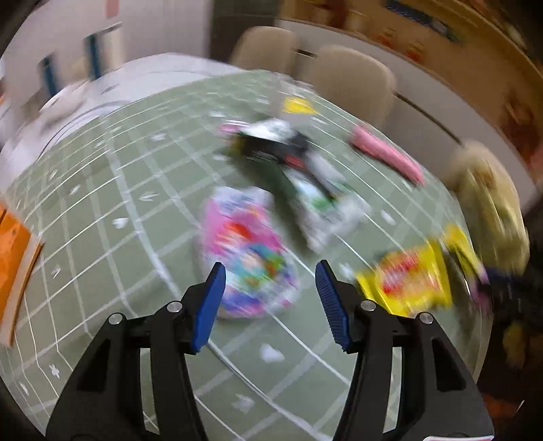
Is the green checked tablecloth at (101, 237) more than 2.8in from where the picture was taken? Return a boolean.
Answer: true
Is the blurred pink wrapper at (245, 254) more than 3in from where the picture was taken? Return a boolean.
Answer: true
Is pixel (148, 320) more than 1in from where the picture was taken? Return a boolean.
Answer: true
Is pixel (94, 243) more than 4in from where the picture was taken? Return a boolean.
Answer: true
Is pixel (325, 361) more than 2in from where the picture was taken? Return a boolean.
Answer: true
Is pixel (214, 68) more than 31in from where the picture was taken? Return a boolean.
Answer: false
